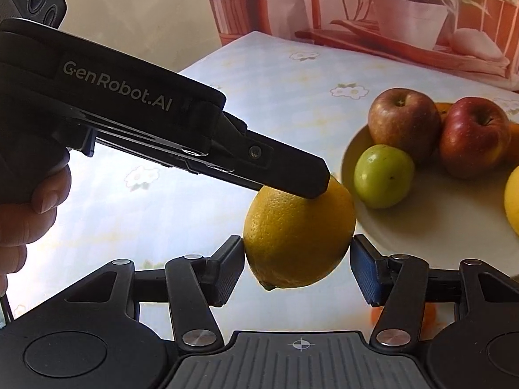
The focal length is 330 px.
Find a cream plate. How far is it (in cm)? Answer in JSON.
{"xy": [448, 221], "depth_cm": 22.8}
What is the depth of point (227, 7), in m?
0.72
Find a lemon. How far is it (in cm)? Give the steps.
Location: (296, 238)
Opposite edges: (243, 242), (355, 225)
Span in the image = √((355 - 243)² + (242 - 225)²) = 113 px
Physical span ≈ 4.6 cm
Distance = focal length · physical span / span in the image = 330 · 4.6 / 113 = 13.4 cm
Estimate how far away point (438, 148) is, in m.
0.25
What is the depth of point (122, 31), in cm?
86.6
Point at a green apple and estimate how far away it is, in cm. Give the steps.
Location: (384, 171)
Opposite edges: (374, 208), (391, 146)
Span in the image = √((391 - 374)² + (208 - 146)²) = 64 px
Physical span ≈ 4.7 cm
Distance = focal length · physical span / span in the image = 330 · 4.7 / 64 = 24.2 cm
